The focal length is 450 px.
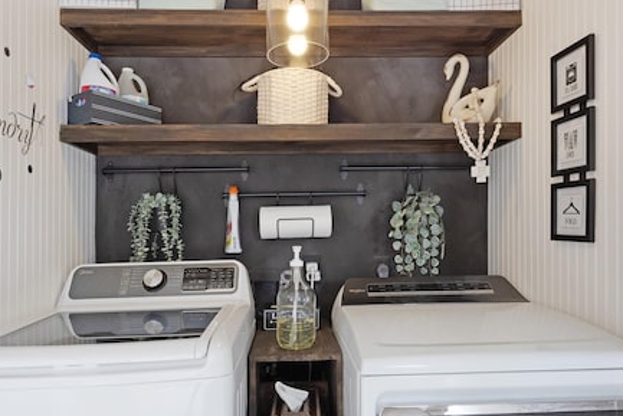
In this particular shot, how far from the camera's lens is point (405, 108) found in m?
2.13

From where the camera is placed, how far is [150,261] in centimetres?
196

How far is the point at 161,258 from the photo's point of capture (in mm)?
1977

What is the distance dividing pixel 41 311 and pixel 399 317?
1223 millimetres

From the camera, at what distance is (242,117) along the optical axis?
2.08m

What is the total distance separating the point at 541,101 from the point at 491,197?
55cm

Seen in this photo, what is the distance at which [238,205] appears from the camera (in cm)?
201

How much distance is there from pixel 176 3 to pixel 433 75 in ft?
3.85

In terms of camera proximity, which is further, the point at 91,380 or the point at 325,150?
the point at 325,150

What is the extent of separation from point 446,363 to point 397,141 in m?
0.97

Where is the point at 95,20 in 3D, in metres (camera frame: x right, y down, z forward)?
(-0.83, -0.72, 1.72)

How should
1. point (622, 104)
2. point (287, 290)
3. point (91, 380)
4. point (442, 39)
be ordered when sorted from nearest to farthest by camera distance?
point (91, 380) → point (622, 104) → point (287, 290) → point (442, 39)

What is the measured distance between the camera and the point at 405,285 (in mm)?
1836

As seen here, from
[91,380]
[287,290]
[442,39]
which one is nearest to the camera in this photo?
[91,380]

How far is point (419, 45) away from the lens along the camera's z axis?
6.75 feet

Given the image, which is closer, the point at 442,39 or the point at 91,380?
the point at 91,380

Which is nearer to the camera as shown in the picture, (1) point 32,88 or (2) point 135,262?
(1) point 32,88

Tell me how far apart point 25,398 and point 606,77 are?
5.66 ft

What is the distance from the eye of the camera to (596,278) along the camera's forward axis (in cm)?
138

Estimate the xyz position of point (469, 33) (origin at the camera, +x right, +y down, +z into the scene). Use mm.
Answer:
(657, -724, 1944)

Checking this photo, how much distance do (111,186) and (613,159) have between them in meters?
1.90

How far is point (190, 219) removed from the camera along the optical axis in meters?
2.04

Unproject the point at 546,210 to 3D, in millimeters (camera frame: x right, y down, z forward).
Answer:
(837, 14, 1650)
